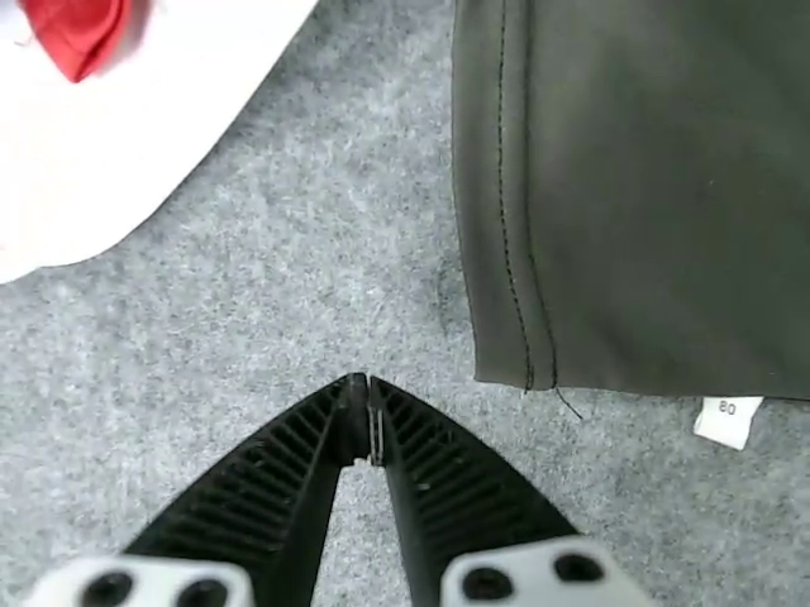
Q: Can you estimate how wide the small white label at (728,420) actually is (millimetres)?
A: 15 millimetres
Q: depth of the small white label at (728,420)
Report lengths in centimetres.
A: 16.4 centimetres
